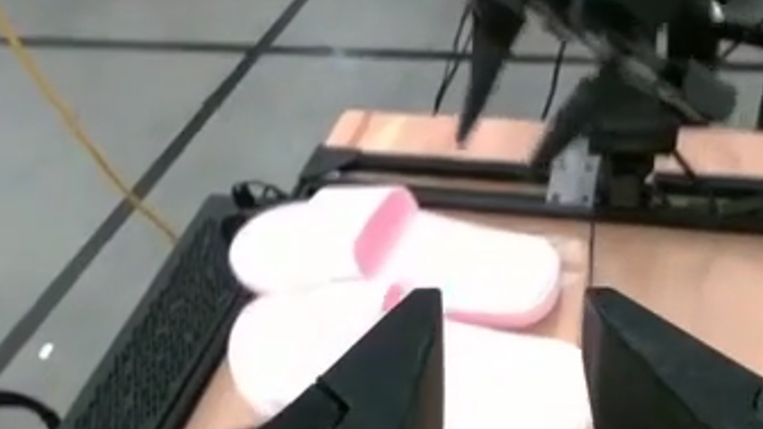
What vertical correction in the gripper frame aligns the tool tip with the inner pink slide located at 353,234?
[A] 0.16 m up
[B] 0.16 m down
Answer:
[B] 0.16 m down
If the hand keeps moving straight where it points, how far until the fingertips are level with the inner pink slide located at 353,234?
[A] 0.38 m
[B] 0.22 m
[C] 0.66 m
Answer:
[A] 0.38 m
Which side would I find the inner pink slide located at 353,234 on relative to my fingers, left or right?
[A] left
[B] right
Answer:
[A] left
